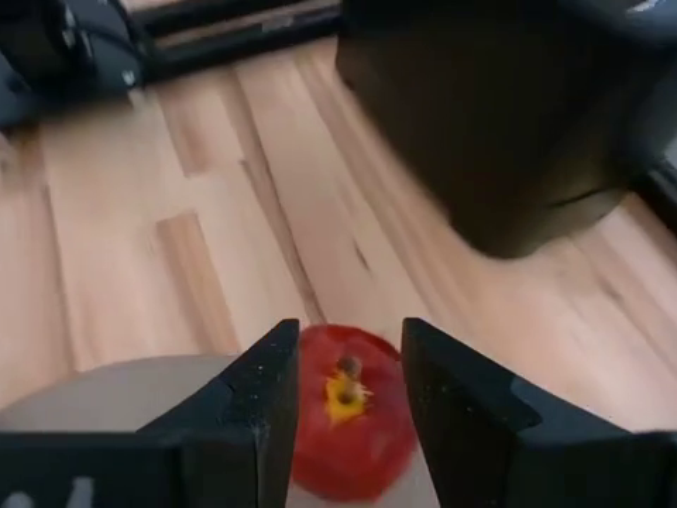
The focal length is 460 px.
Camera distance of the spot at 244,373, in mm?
Maybe 75 mm.

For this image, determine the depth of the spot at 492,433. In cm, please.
Depth: 7 cm.

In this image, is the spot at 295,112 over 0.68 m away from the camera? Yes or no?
no

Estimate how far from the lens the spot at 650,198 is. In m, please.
0.33 m, roughly.

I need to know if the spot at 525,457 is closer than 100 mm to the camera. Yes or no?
yes

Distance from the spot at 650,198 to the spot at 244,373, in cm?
It comes to 36 cm.

